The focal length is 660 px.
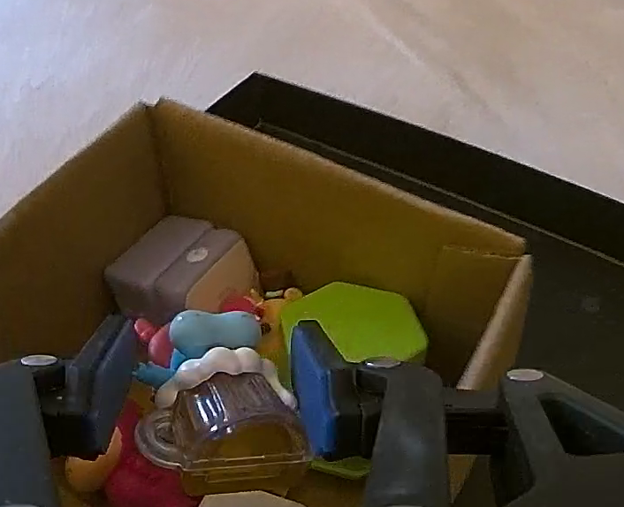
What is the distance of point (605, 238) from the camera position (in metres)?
0.315

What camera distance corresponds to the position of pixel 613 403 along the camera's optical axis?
26.9 centimetres

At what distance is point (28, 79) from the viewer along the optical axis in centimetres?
42.7

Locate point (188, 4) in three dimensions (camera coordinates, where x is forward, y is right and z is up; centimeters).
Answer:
(48.5, -9.4, 19.5)

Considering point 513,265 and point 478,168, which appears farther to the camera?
point 478,168

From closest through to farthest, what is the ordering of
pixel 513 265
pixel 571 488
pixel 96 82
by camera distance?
pixel 571 488 → pixel 513 265 → pixel 96 82

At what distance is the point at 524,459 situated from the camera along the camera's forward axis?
0.075 m

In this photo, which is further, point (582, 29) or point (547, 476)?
point (582, 29)

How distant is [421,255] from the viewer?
8.74 inches

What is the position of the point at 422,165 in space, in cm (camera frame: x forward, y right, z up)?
(35.1, 6.0, 4.6)

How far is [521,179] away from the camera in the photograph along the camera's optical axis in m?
0.324

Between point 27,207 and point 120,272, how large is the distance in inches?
2.15

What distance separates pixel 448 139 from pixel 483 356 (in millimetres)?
194

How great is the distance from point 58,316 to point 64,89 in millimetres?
231

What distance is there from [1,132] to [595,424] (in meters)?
0.402

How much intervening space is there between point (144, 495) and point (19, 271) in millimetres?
91

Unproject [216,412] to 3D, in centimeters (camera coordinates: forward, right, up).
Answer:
(12.9, -1.9, -3.2)

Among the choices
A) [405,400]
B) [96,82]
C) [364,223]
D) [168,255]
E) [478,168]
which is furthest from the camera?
[96,82]

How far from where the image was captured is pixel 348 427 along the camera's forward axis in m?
0.096

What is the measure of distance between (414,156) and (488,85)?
0.338 feet

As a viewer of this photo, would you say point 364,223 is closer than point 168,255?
Yes

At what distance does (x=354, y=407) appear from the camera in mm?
97

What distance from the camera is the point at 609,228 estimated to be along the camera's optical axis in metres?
0.310
